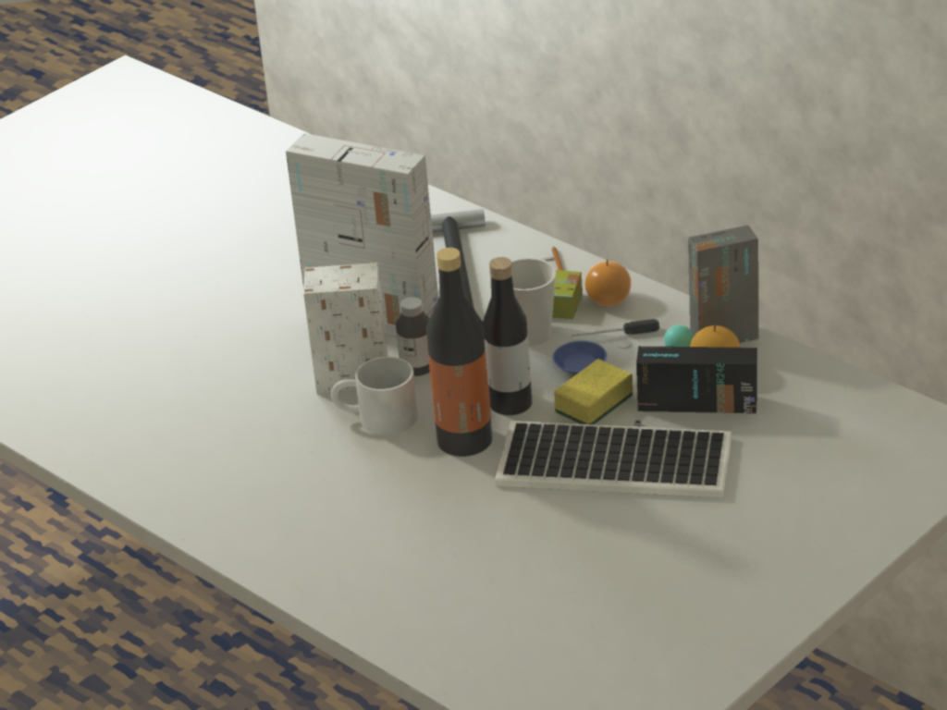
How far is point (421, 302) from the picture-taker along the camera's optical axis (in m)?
3.414

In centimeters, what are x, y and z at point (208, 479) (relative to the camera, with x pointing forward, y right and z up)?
(329.5, -35.7, -16.8)

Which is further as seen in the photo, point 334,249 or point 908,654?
point 908,654

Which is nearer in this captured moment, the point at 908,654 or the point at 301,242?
the point at 301,242

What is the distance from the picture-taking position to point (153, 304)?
11.995ft

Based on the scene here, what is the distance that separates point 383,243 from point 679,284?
785mm

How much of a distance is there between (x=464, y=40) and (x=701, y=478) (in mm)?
1233

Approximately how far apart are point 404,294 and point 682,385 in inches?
17.15

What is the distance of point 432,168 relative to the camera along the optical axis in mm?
4394

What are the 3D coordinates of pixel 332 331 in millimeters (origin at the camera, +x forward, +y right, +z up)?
(3379, -195, 33)

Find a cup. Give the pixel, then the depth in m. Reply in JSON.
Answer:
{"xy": [534, 296], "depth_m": 3.438}

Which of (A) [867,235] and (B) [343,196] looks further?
(A) [867,235]

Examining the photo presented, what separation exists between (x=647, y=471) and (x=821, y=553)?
0.267 m

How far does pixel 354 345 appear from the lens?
339.3 cm

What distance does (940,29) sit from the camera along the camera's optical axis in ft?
11.269

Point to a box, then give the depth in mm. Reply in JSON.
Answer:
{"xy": [696, 379], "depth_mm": 3308}

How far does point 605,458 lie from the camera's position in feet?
10.662

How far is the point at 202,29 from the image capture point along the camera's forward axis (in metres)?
6.378

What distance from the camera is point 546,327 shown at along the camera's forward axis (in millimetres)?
3489
